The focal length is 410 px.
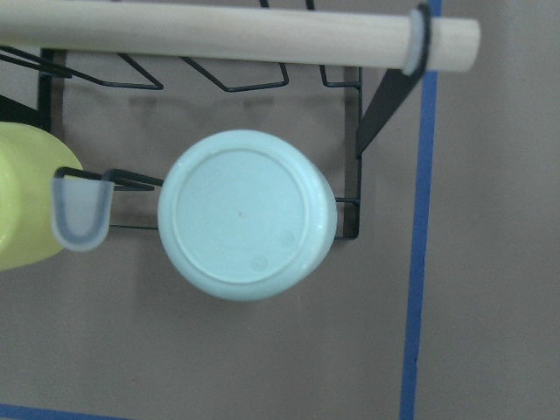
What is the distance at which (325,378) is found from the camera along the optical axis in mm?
289

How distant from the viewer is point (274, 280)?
0.131 metres

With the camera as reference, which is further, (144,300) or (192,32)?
(144,300)

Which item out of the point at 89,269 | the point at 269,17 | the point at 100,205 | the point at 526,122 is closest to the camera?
the point at 269,17

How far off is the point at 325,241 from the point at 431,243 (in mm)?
175

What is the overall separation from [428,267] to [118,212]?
224 millimetres

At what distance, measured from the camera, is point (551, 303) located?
27.8 cm

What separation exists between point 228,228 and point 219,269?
0.045 feet

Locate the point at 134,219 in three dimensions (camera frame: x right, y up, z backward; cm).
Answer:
(-10.6, -0.5, -29.5)

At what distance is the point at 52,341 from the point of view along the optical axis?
30.2 centimetres

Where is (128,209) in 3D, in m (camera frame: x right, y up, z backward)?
(-0.110, 0.002, -0.295)

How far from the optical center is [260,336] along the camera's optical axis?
0.292 metres

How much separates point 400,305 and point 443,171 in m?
0.098

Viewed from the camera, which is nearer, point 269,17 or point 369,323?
point 269,17

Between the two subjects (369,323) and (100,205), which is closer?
(100,205)

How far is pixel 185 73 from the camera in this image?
0.293 m

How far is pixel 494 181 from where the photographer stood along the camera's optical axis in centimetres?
28.1

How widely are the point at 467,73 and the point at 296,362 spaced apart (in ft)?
0.774

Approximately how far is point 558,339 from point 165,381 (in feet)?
0.912

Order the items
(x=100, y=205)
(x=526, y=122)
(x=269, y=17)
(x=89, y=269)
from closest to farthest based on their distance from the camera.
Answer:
(x=269, y=17) → (x=100, y=205) → (x=526, y=122) → (x=89, y=269)

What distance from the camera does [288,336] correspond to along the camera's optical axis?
11.43 inches

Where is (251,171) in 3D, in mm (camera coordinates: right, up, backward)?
(-9, 13, -132)

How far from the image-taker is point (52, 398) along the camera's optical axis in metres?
0.302
